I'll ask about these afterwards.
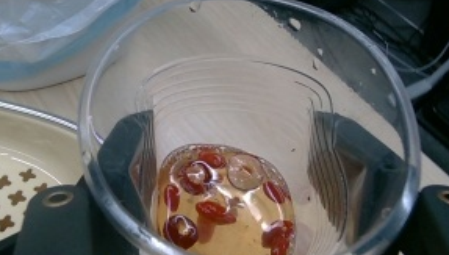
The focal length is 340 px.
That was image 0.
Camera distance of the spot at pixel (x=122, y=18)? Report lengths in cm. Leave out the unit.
31.4

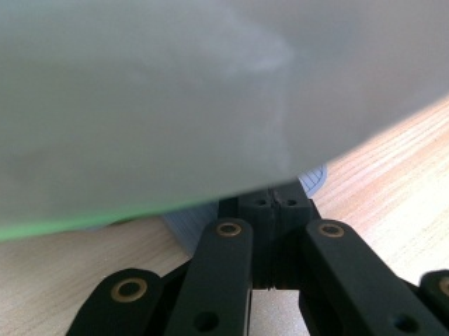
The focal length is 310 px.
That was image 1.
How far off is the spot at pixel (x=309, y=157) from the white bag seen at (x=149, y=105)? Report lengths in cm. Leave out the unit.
7.9

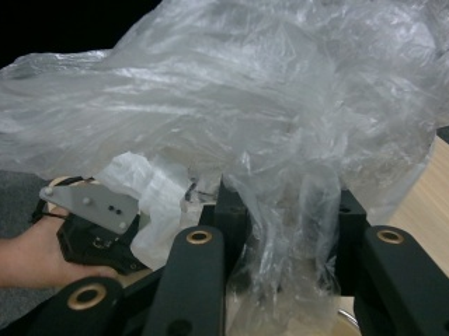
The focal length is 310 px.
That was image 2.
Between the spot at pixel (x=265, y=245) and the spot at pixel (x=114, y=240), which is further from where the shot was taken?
spot at pixel (x=114, y=240)

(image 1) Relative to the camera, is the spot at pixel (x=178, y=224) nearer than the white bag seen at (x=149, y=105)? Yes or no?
Yes.

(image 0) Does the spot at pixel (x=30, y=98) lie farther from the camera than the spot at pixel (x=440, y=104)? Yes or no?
No.

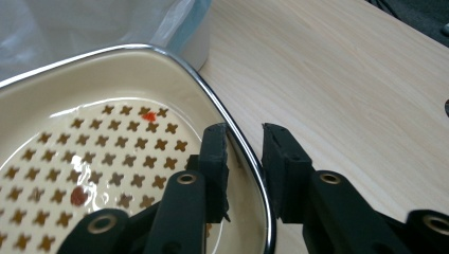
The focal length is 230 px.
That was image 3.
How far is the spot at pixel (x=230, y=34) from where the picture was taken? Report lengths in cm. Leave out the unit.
31.4

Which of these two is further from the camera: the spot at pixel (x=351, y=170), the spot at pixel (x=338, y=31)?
spot at pixel (x=338, y=31)

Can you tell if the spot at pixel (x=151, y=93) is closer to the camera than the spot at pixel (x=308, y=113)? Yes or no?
Yes.

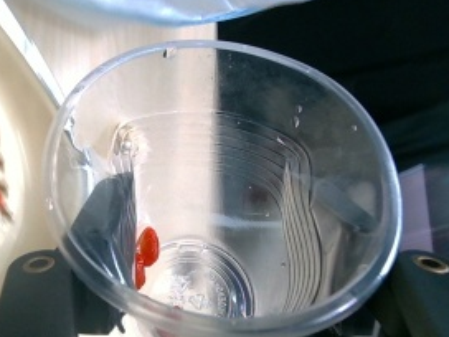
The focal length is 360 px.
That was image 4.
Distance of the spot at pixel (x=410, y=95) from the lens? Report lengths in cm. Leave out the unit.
161.9

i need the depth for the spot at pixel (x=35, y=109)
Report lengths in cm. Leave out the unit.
14.4

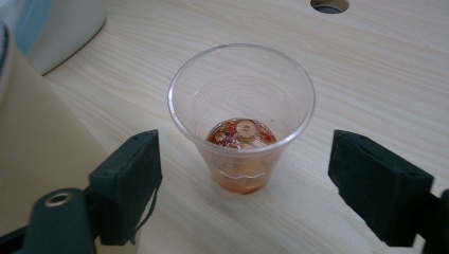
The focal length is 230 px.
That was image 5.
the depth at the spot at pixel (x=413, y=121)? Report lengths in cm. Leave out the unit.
20.3

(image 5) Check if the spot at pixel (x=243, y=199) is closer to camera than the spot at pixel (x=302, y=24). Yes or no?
Yes.

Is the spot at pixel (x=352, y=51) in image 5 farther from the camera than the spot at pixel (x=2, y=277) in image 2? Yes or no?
No.

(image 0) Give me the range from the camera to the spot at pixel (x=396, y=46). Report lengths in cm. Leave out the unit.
199.1

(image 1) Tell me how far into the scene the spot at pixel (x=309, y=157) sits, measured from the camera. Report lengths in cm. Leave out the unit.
14.6

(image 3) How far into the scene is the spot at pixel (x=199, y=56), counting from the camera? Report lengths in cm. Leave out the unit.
26.5

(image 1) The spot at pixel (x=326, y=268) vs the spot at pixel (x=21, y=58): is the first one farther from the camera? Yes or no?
No.

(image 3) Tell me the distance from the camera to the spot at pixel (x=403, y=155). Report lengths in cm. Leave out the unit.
23.6

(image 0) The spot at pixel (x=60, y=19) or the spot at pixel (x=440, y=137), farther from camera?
spot at pixel (x=440, y=137)

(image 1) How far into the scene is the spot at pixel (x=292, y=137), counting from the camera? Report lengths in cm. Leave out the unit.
14.9

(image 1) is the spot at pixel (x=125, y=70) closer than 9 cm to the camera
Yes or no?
No.

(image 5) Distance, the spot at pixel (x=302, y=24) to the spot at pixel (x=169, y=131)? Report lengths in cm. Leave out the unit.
21.2

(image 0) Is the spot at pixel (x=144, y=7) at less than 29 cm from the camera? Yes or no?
No.

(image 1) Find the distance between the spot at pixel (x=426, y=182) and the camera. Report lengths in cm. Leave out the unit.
14.6

